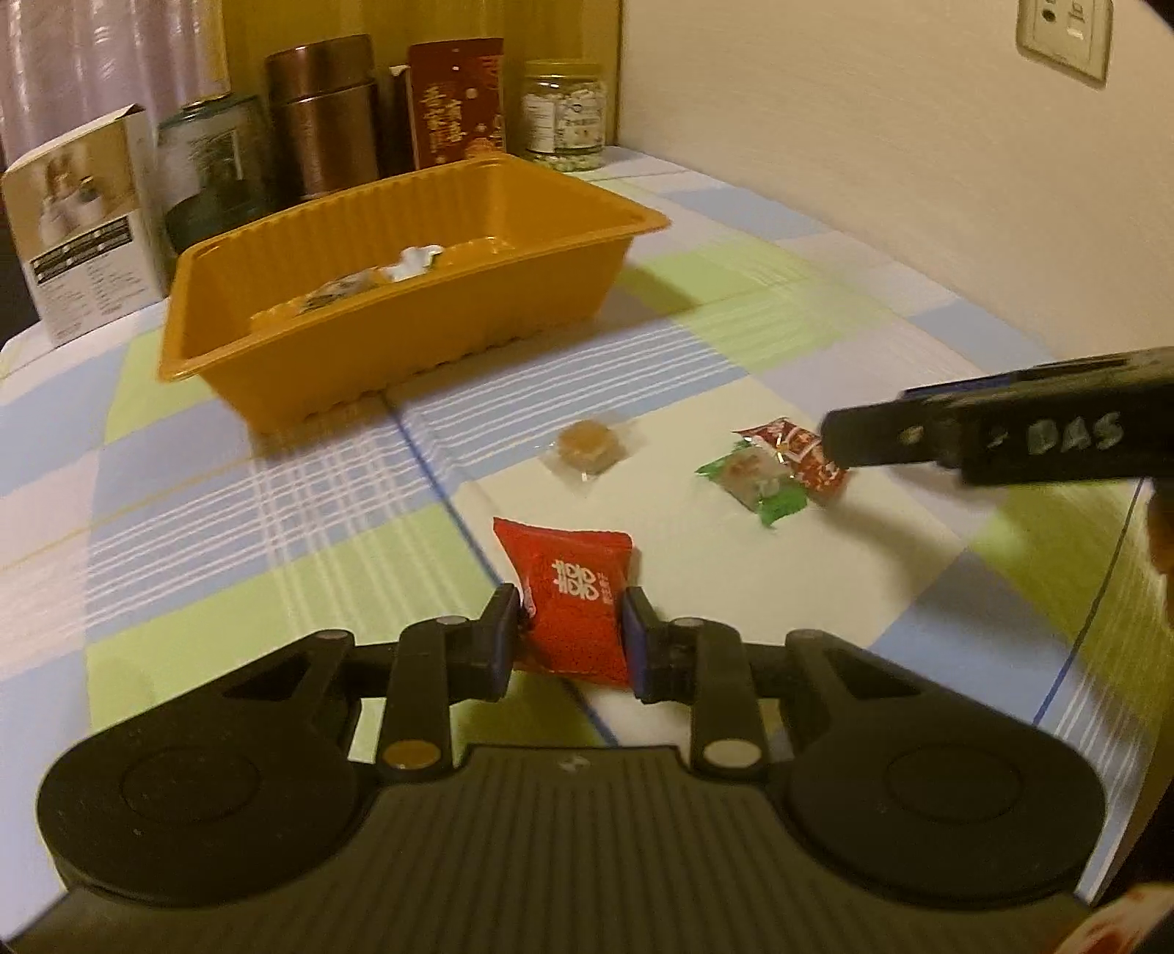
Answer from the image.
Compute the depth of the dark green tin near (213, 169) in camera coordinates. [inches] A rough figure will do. I'd estimate 14in.
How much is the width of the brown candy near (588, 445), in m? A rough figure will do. 0.03m, roughly.
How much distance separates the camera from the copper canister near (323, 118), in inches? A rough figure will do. The camera is 16in from the copper canister near (323, 118).
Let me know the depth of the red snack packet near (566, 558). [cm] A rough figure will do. Estimated at 16cm.
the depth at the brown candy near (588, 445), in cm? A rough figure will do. Roughly 23cm.
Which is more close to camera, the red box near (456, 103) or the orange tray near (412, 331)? Going with the orange tray.
